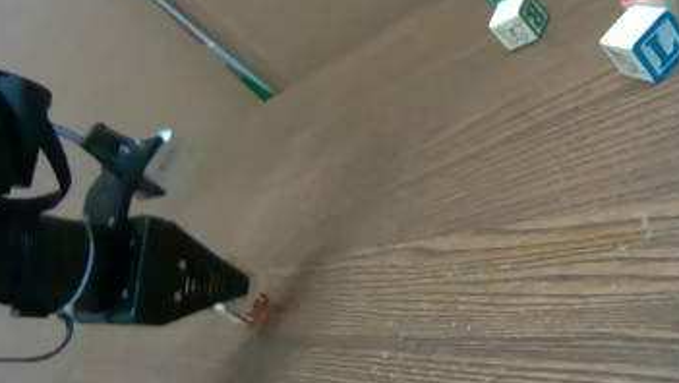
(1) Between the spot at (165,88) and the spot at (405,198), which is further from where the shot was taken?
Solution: The spot at (165,88)
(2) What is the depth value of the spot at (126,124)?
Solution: 41.5 inches
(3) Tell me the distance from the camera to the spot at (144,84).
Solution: 42.7 inches
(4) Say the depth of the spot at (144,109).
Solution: 42.3 inches
